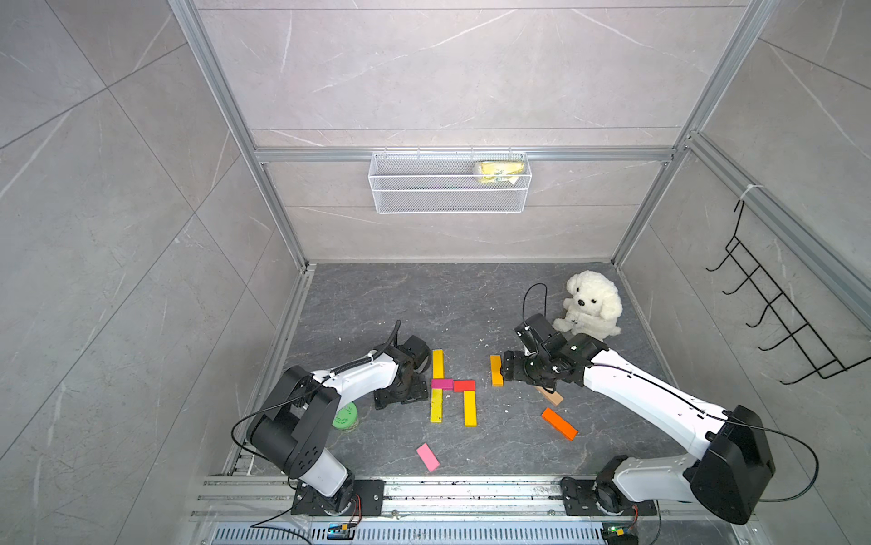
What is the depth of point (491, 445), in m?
0.828
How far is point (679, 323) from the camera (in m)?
0.979
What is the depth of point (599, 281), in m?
0.897
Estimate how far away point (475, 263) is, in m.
1.232
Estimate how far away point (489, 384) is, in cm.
92.8
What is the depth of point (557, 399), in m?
0.892
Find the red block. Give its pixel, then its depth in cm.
(459, 386), 91.9 cm
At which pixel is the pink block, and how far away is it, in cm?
(423, 451), 80.9 cm
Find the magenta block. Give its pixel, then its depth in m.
(447, 383), 0.926 m
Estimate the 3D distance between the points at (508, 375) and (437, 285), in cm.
49.8
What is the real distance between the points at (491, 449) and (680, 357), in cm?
62.2
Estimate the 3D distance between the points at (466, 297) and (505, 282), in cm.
15.7
